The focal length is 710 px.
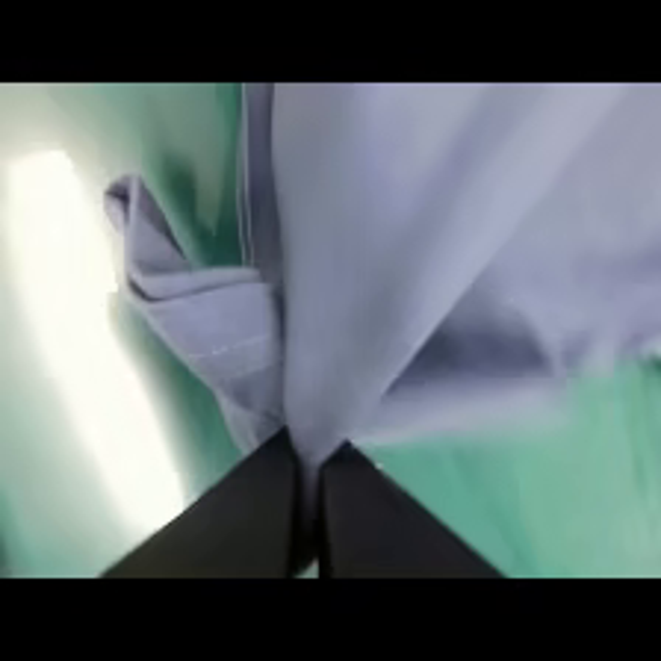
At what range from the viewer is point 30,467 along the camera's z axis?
31.1cm

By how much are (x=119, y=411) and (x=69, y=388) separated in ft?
0.078

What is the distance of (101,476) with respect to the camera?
12.50 inches

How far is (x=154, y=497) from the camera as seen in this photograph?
0.323 metres

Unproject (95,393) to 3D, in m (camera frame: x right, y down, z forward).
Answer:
(-0.093, 0.023, 0.310)

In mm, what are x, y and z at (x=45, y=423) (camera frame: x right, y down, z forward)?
(-114, 36, 309)

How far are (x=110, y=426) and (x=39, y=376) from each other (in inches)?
1.46

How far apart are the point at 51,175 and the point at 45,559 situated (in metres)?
0.169

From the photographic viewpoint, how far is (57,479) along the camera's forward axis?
314mm

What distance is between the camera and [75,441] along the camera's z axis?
0.312 m

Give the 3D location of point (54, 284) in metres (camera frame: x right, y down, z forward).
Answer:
(-0.107, -0.024, 0.298)

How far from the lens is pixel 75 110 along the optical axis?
28.2 cm

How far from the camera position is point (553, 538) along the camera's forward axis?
0.378 m

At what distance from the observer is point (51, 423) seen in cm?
30.9

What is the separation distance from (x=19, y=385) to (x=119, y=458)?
54 mm

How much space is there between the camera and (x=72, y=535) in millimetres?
319

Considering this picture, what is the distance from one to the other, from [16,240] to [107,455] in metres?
0.101
